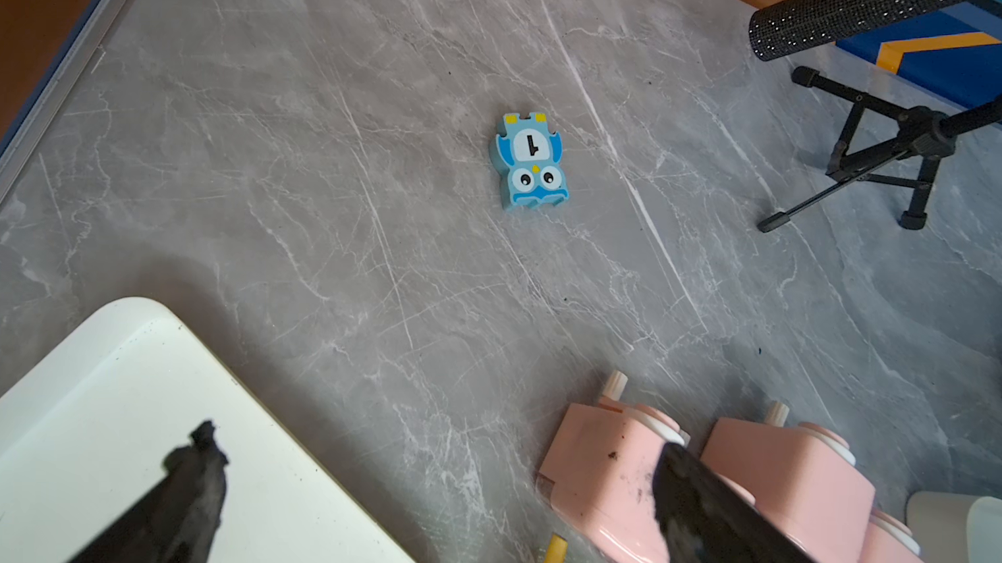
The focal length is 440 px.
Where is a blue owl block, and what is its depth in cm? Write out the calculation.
Position in the image: (525, 151)
Endpoints: (520, 115), (534, 207)
Size in the image = sqrt((534 - 520)^2 + (207 - 115)^2) = 93 px
Actual size: about 6.9 cm
Distance = focal length * actual size / size in the image = 440 * 6.9 / 93 = 32.6 cm
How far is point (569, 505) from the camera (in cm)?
24.7
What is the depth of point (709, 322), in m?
0.356
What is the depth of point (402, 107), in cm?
34.9
